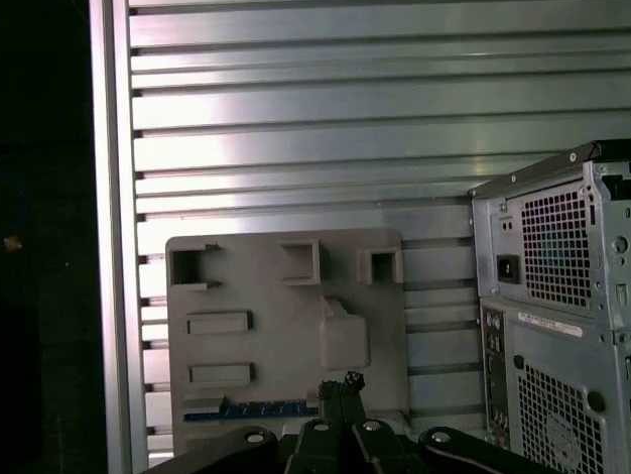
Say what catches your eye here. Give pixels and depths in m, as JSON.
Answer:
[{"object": "grey tray", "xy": [285, 319], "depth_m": 0.364}]

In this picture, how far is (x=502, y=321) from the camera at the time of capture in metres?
0.326

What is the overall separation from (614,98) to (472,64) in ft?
0.467

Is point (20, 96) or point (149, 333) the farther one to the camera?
point (20, 96)

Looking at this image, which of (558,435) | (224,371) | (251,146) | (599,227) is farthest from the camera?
(251,146)

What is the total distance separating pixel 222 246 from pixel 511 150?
28.9 cm

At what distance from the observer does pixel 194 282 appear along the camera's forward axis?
353mm

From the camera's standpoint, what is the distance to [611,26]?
38.8cm

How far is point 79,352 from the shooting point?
115.9 cm

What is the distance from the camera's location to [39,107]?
1.201 metres

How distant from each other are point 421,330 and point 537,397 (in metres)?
0.117

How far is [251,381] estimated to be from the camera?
36.2 centimetres

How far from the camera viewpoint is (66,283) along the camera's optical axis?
1172 mm

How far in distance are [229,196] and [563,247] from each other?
27.4cm

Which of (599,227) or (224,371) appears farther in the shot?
(224,371)

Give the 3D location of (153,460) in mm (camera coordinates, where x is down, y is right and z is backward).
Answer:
(207, -150, -363)

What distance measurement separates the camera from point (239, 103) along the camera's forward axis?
14.95 inches

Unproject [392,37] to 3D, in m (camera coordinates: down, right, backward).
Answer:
(-0.191, 0.074, -0.384)
